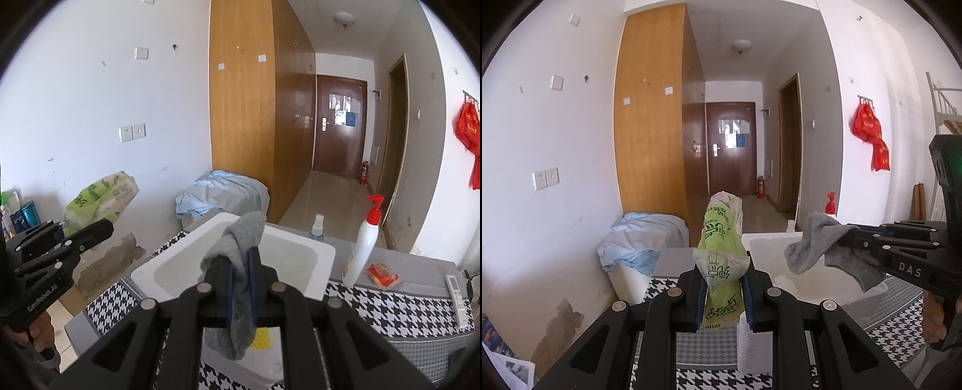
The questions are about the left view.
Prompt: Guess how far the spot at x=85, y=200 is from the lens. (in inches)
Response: approx. 4.6 inches

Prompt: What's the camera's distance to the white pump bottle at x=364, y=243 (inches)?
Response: approx. 10.6 inches

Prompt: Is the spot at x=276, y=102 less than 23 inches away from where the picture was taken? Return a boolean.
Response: false

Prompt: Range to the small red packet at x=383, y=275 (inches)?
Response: approx. 11.6 inches

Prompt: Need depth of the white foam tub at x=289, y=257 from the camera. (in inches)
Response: approx. 9.0 inches

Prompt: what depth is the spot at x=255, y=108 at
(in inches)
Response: approx. 48.6 inches

